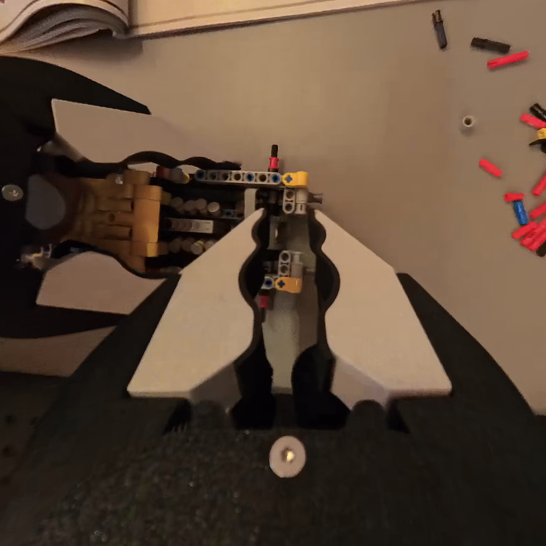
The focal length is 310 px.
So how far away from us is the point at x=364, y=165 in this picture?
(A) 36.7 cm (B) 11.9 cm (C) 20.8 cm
C
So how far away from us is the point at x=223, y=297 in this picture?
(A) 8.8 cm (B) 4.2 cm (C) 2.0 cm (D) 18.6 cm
A
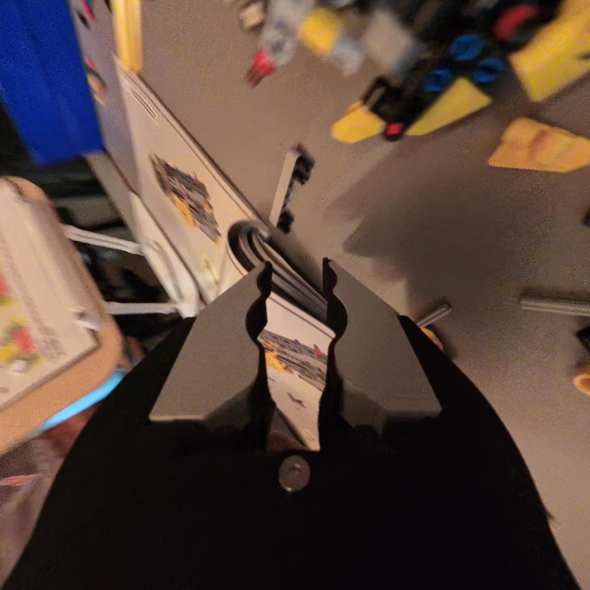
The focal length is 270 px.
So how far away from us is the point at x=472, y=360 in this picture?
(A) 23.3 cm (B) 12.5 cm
B
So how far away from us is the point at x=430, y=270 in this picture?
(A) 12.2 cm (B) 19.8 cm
A
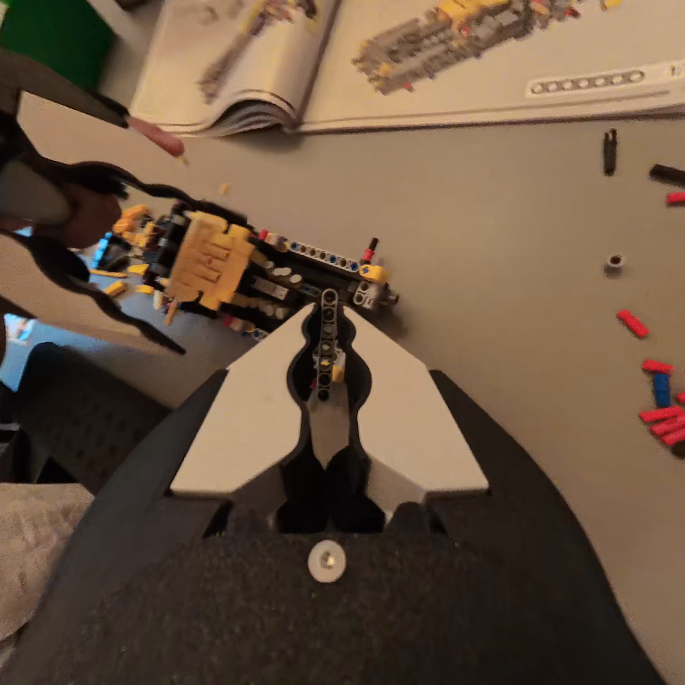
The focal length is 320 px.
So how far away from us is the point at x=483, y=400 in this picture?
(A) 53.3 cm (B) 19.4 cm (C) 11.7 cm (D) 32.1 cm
B
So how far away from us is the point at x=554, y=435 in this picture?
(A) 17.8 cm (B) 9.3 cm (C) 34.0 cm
A
